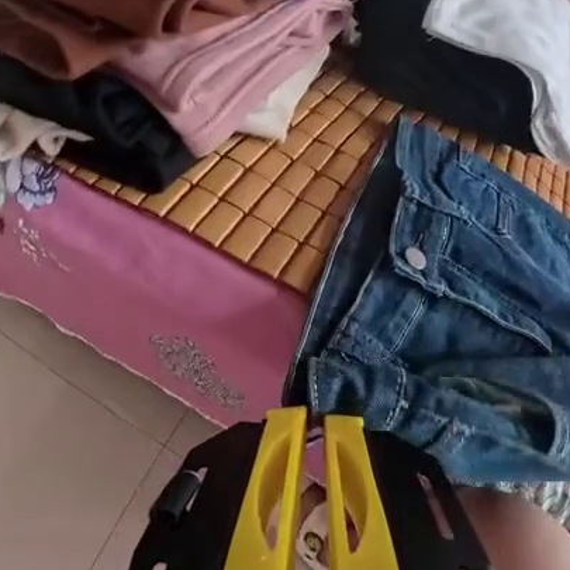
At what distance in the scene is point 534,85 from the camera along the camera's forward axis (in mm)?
365

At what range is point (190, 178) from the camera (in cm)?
33.7

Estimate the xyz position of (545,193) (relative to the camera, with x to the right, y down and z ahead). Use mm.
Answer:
(353, -151, 492)

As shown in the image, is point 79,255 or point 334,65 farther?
point 334,65

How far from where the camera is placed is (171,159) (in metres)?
0.298

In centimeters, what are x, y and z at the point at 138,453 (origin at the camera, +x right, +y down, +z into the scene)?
(-29.5, 31.1, 70.2)

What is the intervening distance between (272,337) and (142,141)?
6.95 inches

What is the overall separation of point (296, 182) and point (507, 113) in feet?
0.883

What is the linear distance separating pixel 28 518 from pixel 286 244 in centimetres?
73.2

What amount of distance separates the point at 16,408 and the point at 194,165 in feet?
2.248

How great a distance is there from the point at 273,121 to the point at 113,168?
14.7 cm

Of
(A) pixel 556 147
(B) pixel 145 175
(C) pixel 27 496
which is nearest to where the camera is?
(B) pixel 145 175

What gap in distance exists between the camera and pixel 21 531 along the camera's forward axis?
0.577 metres

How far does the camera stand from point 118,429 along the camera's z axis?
718 millimetres

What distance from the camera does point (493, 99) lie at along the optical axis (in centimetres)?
40.4

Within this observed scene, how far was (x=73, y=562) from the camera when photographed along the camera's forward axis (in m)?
0.569

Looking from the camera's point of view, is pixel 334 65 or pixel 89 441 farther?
pixel 89 441

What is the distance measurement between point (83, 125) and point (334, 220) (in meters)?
0.211

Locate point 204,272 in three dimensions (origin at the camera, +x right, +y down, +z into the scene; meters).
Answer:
(-0.062, -0.011, 0.314)

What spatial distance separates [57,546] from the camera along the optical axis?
22.73 inches

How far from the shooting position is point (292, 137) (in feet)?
1.298

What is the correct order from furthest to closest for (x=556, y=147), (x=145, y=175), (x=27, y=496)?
(x=27, y=496), (x=556, y=147), (x=145, y=175)
